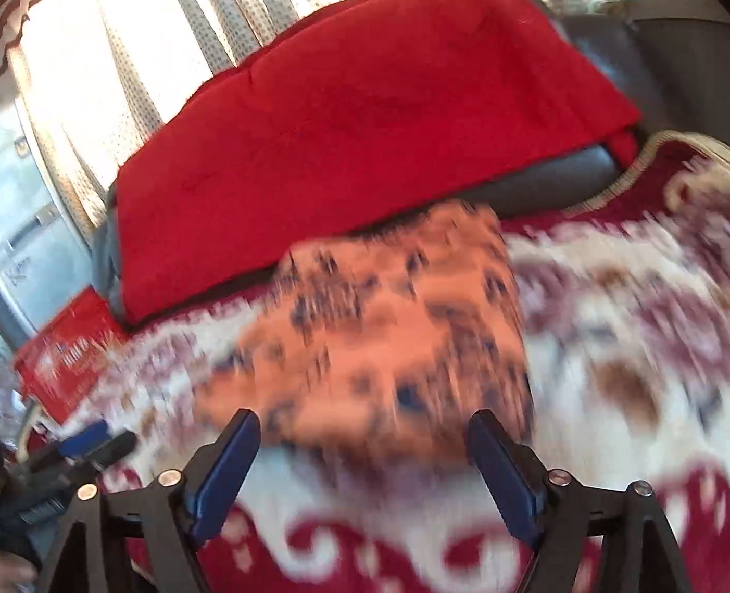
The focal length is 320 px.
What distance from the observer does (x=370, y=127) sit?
46.5 cm

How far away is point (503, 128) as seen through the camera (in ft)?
1.285

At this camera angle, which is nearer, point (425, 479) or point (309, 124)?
point (425, 479)

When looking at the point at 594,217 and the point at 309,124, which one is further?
the point at 309,124

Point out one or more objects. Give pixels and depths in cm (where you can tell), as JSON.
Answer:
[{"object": "floral blanket", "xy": [642, 322]}, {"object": "red printed box", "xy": [70, 353]}, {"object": "red cloth", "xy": [356, 124], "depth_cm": 47.1}]

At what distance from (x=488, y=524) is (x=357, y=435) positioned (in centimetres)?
9.0

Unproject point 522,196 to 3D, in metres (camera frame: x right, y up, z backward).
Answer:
(0.228, 0.148, -0.410)

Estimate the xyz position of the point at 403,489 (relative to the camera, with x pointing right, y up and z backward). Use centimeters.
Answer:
(2.3, -11.3, -16.4)

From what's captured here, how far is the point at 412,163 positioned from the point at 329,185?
0.139 meters

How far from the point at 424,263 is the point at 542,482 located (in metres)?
0.209

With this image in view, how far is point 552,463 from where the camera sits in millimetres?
142

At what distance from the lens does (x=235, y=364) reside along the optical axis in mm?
238

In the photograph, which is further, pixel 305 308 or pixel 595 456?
pixel 305 308

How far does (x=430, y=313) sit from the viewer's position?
0.207 meters

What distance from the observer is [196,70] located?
2.281ft

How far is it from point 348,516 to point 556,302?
234 millimetres

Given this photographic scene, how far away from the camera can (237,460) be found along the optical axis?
82mm

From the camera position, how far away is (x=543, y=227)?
360 mm
